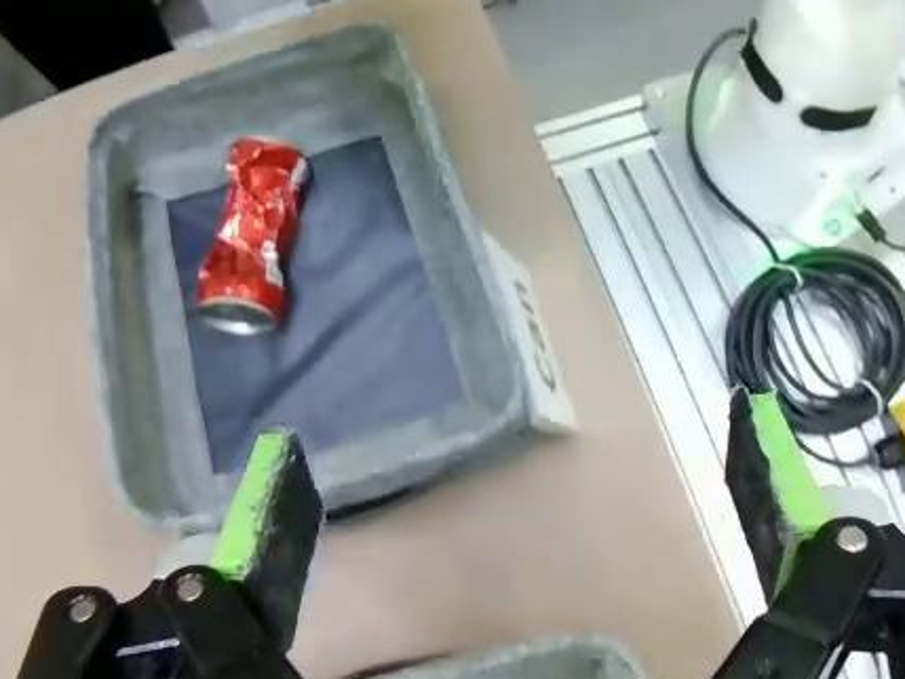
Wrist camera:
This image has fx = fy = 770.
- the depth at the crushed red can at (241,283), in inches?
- 17 in
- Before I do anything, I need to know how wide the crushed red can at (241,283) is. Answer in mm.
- 47 mm
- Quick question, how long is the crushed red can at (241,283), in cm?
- 12 cm
